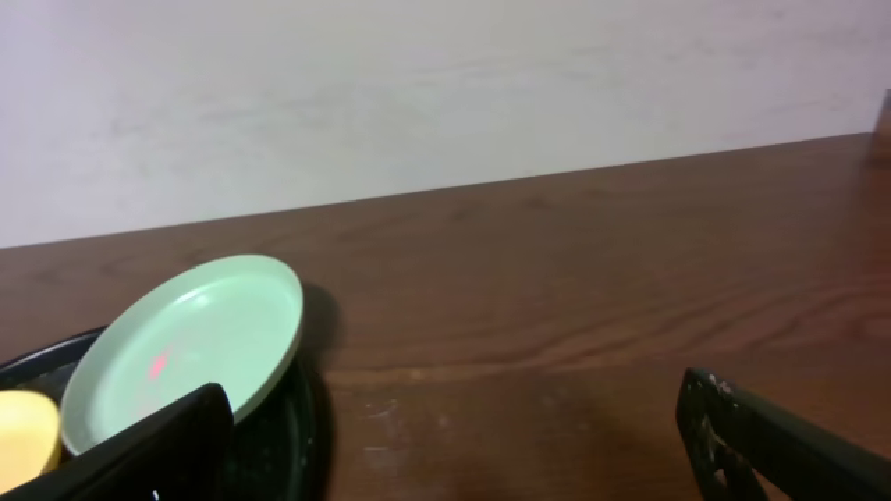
The yellow plate at column 29, row 411 lies to the gripper's left.
Counting only the direction the gripper points, the yellow plate at column 29, row 411 is ahead of the jaw tips by 17.6 centimetres.
